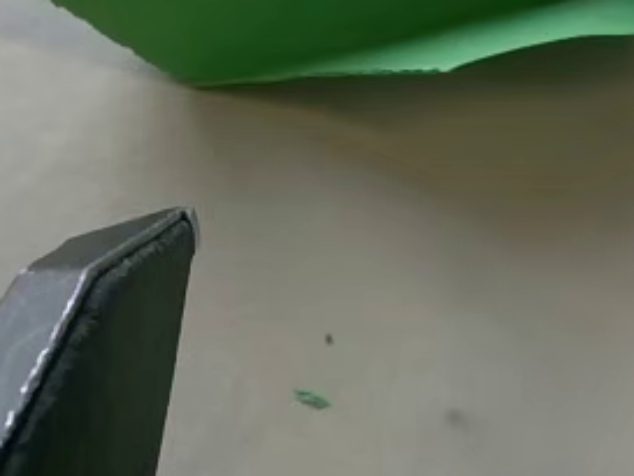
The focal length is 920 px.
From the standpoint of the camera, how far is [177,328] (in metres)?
0.098

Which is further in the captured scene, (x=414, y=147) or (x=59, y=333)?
(x=414, y=147)

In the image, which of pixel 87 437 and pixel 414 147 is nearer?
pixel 87 437

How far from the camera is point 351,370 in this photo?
14.1 centimetres

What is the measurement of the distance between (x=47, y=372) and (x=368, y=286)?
8.4 centimetres

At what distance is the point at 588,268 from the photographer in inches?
6.02

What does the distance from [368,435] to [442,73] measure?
2.93 inches

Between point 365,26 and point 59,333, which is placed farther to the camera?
point 365,26

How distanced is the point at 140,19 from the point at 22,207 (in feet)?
0.118

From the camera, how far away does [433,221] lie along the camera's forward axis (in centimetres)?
15.7

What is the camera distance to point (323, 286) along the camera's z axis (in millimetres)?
149

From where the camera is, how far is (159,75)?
6.65 inches

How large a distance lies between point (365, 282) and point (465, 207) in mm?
24

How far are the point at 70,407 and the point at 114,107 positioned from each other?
10.1 centimetres

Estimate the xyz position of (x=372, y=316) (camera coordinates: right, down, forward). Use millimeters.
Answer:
(9, 12, 146)

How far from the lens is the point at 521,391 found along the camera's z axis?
0.463ft

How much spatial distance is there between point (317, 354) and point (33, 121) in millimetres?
64

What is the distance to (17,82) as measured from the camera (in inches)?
6.49

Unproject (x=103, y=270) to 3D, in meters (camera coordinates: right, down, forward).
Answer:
(-0.018, 0.003, 0.080)

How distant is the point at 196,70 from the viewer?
6.57 inches

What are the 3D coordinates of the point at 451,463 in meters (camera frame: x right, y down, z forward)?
(0.020, 0.033, 0.135)
